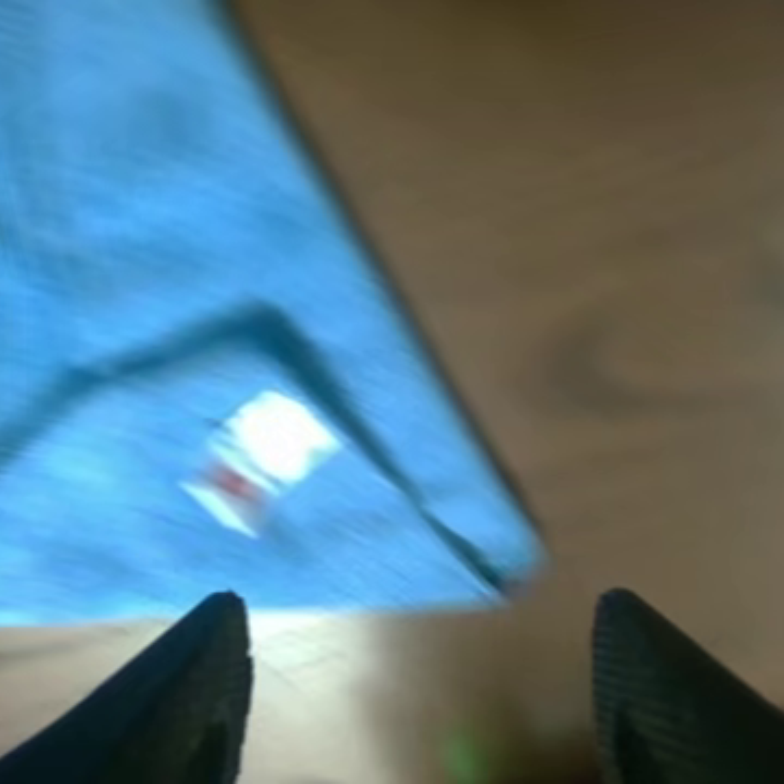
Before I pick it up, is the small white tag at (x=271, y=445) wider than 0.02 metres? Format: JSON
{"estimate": true}
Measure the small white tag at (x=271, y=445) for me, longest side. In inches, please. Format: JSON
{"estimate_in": 1.8}
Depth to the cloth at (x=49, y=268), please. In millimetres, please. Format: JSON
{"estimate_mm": 202}
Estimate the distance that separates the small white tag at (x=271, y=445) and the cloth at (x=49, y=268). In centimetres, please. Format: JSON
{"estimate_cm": 8.3}
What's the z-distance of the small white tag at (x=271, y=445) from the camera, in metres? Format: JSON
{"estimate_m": 0.225}
